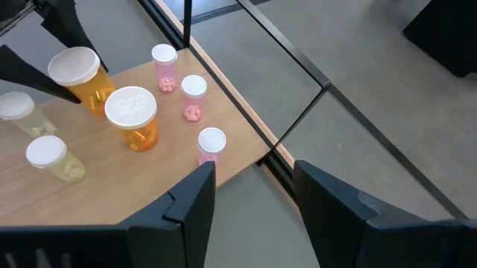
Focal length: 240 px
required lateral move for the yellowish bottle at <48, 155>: left
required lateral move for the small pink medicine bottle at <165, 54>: left
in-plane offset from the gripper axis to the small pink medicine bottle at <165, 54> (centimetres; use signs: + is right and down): [-9, -4]
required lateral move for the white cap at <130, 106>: left
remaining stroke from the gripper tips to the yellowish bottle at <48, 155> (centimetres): 8
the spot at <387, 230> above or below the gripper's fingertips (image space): below
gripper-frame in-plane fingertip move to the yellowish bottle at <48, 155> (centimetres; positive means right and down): [-16, 3]
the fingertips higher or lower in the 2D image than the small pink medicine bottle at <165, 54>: lower
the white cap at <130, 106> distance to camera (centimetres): 22
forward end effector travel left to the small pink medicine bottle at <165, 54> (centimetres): 18
